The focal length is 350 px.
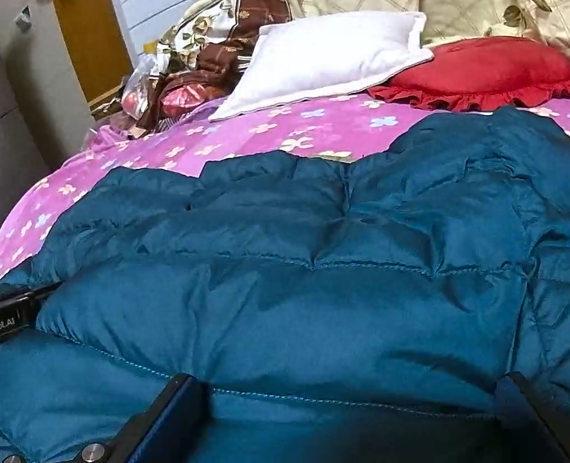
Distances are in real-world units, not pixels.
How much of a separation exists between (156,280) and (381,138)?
0.33 metres

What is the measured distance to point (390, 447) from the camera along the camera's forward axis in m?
0.09

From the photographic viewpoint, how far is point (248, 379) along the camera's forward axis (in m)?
0.11

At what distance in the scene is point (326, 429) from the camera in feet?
0.31

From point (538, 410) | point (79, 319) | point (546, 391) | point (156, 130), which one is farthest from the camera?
point (156, 130)

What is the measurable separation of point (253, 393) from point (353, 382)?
3.6cm

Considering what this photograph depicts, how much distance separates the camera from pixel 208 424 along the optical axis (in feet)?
0.34

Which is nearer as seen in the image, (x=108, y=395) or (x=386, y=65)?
(x=108, y=395)

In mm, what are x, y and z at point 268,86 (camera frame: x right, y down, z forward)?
(-41, -286, 644)

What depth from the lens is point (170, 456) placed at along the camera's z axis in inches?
3.25

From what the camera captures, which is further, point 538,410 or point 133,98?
point 133,98

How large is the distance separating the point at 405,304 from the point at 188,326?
0.274ft

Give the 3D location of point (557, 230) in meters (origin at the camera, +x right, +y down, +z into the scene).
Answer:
(0.122, -0.005, 0.121)

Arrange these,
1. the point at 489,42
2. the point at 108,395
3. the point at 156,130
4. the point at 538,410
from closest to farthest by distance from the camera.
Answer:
1. the point at 538,410
2. the point at 108,395
3. the point at 489,42
4. the point at 156,130

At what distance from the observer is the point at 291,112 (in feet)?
1.87

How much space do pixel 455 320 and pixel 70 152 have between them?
1955 mm

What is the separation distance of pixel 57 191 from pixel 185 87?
16.24 inches

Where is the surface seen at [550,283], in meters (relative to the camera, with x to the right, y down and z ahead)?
(0.103, 0.017, 0.105)

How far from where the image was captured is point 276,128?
0.52 metres

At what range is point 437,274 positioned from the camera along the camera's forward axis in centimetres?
12.2

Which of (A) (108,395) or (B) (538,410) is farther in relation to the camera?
(A) (108,395)

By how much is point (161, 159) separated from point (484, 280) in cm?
57.0

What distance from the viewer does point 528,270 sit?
4.46 inches
